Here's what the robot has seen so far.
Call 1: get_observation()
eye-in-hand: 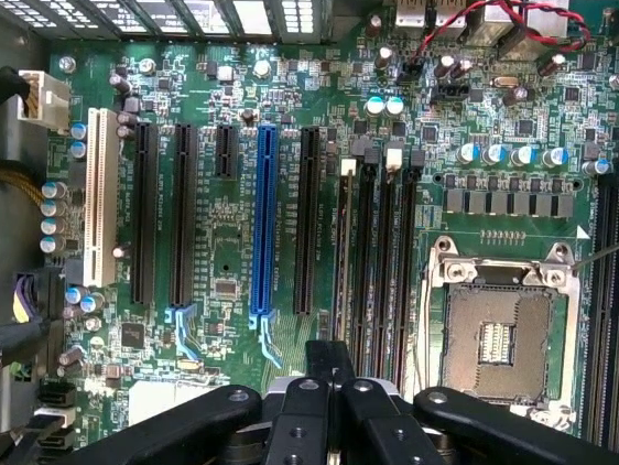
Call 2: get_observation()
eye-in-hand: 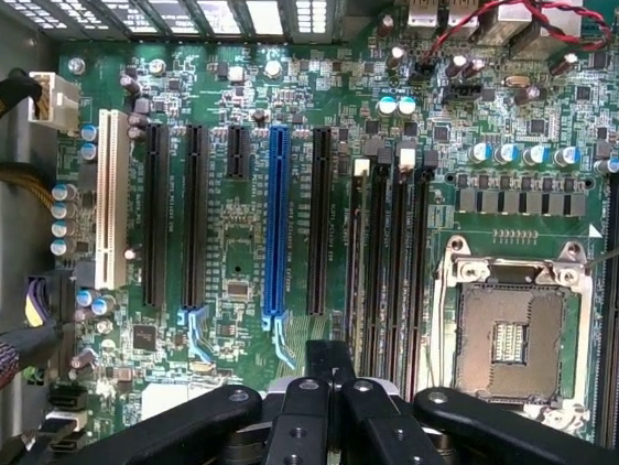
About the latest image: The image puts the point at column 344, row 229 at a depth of 215 mm.
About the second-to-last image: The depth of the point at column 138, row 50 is 214 mm.
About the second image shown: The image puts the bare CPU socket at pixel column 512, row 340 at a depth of 216 mm.
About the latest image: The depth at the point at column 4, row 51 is 188 mm.
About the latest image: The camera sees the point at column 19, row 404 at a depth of 211 mm.
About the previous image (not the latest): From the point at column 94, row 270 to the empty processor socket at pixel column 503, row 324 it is 200 mm.
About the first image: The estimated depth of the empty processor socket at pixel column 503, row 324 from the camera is 214 mm.
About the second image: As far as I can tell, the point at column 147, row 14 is 188 mm from the camera.
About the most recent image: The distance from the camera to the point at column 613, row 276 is 209 mm.
